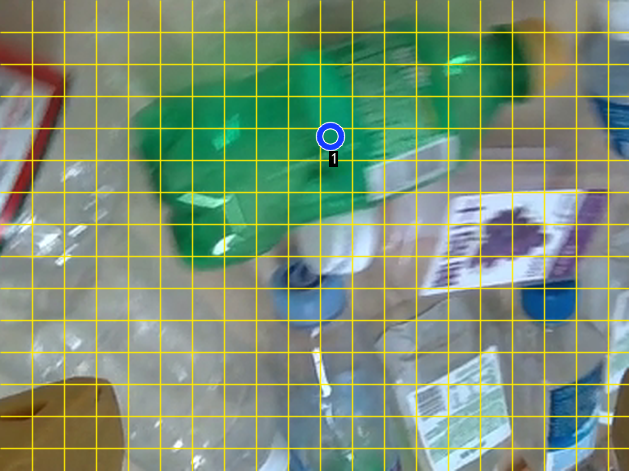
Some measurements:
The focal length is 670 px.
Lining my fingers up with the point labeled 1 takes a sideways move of 0.4 inches left.
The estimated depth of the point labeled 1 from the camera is 8.4 inches.
